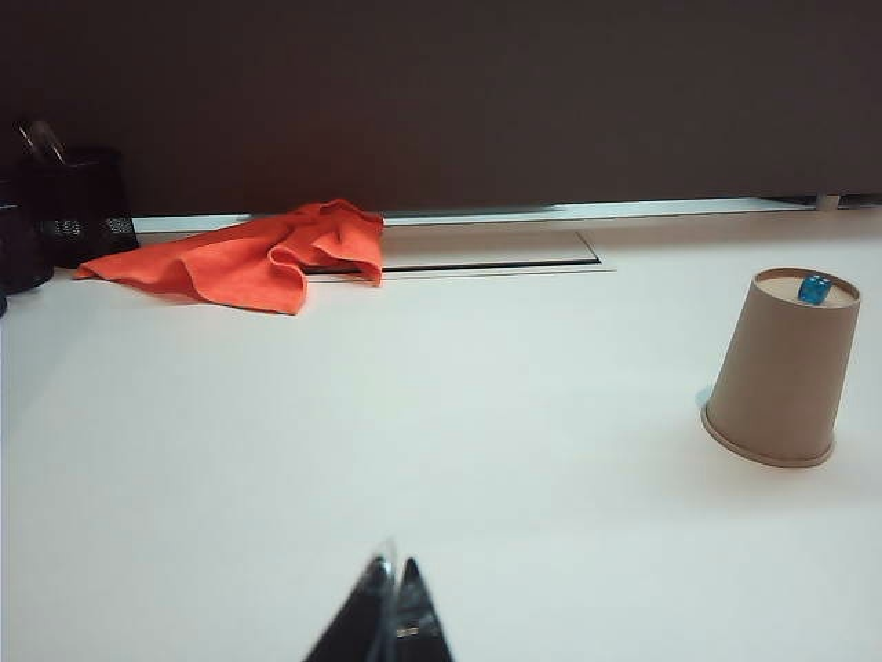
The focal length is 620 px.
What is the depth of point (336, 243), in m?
0.60
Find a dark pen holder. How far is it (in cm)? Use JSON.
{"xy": [77, 203], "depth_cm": 59.1}
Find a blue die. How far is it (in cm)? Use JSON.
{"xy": [816, 291], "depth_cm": 32.6}
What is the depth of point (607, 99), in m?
0.65
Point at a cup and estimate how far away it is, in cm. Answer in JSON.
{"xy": [780, 370], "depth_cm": 33.2}
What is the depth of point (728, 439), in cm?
36.5
